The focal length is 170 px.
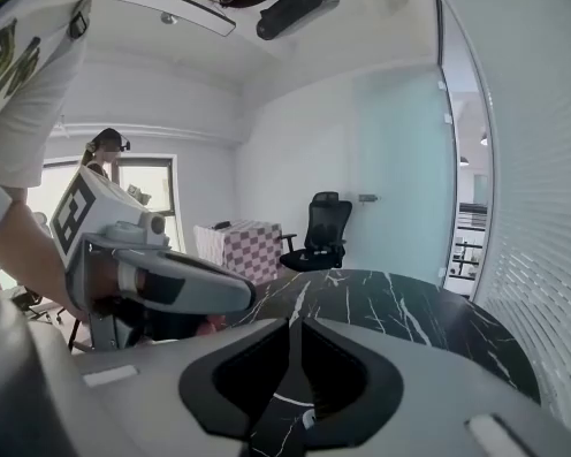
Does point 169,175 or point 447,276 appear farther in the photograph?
point 169,175

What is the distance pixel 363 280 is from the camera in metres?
0.614

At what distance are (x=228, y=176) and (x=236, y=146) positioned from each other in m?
0.587

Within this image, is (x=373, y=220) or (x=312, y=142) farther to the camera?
(x=312, y=142)

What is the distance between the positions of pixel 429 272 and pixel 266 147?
2757 millimetres

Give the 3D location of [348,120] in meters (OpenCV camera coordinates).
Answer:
(0.697, -1.246, 1.740)

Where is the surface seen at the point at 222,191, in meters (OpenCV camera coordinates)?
(-1.180, -0.692, 3.182)

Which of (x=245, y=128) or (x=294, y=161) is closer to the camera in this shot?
(x=294, y=161)

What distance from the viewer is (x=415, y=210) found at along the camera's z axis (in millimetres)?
1473

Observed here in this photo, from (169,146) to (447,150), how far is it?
3695mm

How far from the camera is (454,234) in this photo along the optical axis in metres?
1.257

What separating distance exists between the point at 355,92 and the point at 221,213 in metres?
2.847

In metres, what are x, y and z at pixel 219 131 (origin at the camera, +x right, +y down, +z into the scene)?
(-1.127, -1.622, 2.666)

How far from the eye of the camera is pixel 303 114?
2107mm

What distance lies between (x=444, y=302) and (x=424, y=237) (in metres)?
1.396

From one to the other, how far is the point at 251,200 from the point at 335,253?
1800 millimetres

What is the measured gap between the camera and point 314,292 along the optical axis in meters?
0.564

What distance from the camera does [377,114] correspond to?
1.527 meters

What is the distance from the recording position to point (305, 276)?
0.691 m

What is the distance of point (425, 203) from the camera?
1.401m

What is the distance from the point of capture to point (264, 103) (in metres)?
2.538

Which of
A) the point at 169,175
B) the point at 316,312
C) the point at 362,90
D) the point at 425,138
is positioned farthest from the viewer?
the point at 169,175

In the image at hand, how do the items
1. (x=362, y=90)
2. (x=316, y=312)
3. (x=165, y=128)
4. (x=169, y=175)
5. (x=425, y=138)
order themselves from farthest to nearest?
(x=169, y=175)
(x=165, y=128)
(x=362, y=90)
(x=425, y=138)
(x=316, y=312)
